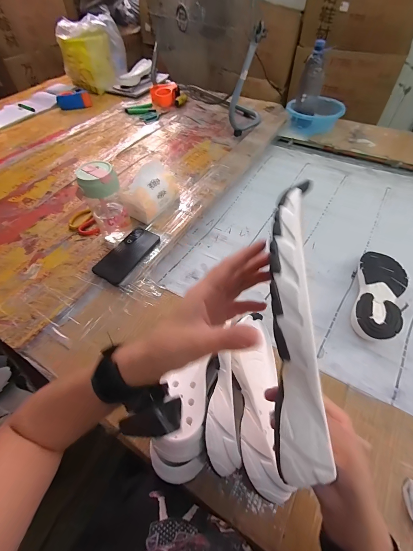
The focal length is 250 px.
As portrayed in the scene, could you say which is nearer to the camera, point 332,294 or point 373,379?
point 373,379

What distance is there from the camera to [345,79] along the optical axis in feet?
5.197

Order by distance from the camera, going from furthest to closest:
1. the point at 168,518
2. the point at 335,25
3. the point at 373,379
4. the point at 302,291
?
the point at 335,25 > the point at 373,379 > the point at 168,518 > the point at 302,291

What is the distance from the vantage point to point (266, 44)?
66.38 inches

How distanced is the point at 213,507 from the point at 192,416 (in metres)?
0.123

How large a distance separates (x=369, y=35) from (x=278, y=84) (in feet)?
1.850

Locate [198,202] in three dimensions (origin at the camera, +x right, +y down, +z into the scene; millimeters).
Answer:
(-23, -209, 720)

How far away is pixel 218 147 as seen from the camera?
36.59 inches

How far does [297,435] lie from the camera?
0.191 meters

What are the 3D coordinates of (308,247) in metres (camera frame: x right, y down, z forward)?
(0.278, -0.077, 0.683)

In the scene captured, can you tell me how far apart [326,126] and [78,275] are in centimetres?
104.6

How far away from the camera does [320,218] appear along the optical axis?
2.453ft

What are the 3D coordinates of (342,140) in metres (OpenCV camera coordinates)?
(0.511, -0.505, 0.946)

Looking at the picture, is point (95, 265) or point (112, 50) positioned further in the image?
point (112, 50)

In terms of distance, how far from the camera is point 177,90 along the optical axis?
47.18 inches

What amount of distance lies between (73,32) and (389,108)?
204.3 cm

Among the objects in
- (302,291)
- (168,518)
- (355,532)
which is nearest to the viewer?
(302,291)

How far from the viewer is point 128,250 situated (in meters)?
0.623

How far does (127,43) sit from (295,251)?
7.468 ft

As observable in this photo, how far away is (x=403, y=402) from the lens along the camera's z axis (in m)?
0.448

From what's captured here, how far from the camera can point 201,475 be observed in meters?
0.369

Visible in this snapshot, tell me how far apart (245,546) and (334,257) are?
592 millimetres

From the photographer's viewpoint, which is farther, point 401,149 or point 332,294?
point 401,149
